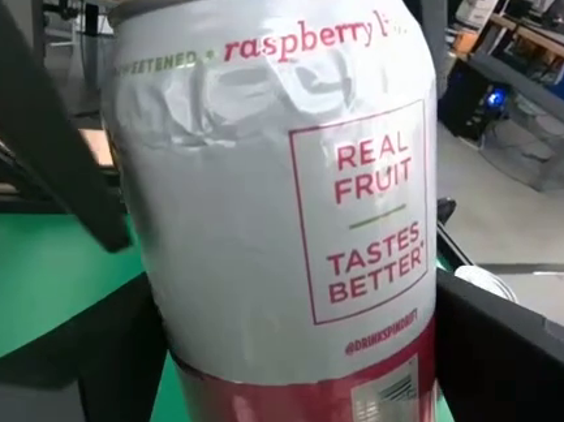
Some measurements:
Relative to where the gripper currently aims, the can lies 0.8 cm to the left and 3.4 cm up.
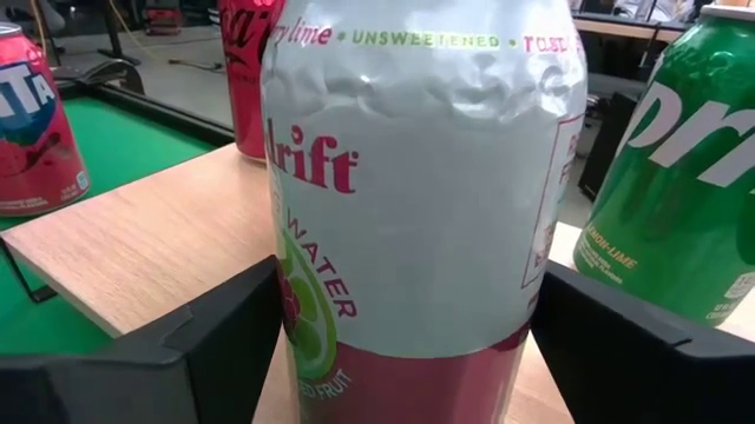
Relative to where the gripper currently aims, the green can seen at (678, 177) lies 9.9 cm to the right and 1.9 cm up.
